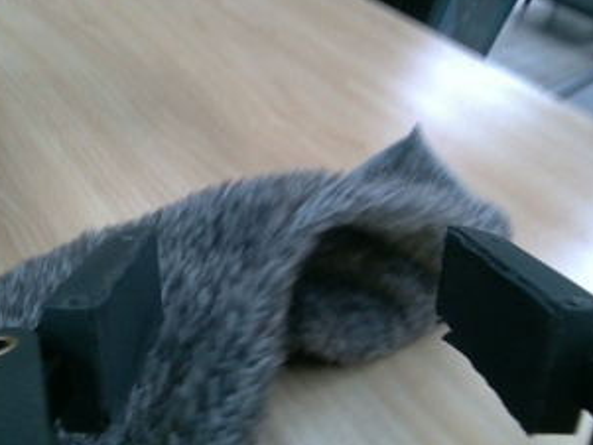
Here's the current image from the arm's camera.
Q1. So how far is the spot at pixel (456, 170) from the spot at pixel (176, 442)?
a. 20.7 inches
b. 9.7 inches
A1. b

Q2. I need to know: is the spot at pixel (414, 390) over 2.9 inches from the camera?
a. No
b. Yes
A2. b

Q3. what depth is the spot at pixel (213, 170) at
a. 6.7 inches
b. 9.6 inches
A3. b

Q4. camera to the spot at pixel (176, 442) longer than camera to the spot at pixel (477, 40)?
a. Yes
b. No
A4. b

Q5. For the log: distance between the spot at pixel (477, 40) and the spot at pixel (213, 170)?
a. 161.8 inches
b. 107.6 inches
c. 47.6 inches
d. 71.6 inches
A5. d

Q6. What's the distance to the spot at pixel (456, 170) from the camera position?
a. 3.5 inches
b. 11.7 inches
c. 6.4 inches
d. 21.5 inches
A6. b

